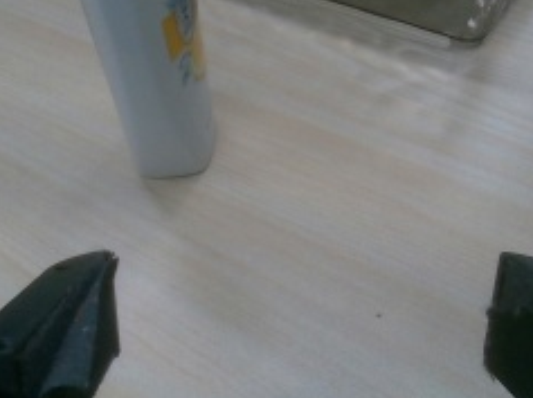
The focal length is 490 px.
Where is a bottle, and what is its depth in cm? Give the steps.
Pixel: (149, 68)
Edges: (107, 78), (203, 64)
Span in the image = √((203 − 107)² + (78 − 64)²) = 97 px
Physical span ≈ 3.2 cm
Distance from the camera = focal length × physical span ÷ span in the image = 490 × 3.2 ÷ 97 = 16.2 cm
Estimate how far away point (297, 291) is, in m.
0.17
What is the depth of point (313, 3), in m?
0.27
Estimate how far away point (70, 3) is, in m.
0.28
